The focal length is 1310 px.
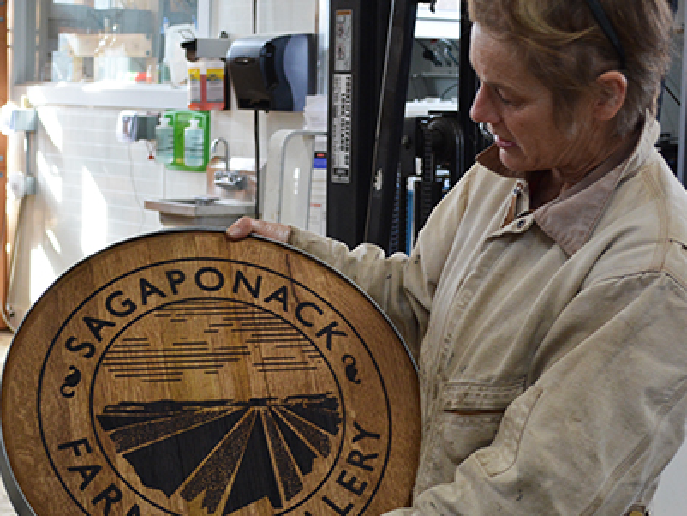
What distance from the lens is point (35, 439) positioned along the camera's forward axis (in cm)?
173

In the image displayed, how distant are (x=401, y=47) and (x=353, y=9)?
868mm

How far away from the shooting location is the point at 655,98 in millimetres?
1733

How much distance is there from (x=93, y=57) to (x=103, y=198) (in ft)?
3.22

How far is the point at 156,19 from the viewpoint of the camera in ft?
27.1

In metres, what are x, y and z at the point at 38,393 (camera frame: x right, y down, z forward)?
(-0.41, 0.18, 1.75)

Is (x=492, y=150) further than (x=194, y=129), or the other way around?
(x=194, y=129)

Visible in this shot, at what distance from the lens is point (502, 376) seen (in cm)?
169

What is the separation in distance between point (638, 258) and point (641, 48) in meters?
0.27

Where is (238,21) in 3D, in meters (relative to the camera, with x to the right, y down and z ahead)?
(-0.59, -1.34, 7.47)

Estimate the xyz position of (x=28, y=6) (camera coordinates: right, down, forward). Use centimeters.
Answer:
(-230, -183, 959)

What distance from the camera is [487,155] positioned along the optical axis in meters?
1.97

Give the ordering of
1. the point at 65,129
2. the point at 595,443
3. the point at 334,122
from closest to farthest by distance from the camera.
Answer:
1. the point at 595,443
2. the point at 334,122
3. the point at 65,129

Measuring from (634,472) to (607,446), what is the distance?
5cm

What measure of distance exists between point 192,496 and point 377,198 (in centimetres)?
217

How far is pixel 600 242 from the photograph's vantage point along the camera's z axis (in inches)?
64.4

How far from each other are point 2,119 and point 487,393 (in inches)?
320

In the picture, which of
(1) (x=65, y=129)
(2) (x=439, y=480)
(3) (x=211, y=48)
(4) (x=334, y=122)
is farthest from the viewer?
(1) (x=65, y=129)

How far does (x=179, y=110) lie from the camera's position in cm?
787

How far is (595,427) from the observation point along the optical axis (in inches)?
59.8

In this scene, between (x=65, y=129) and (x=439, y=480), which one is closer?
(x=439, y=480)

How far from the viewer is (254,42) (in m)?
6.81

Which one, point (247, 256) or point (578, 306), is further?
point (247, 256)
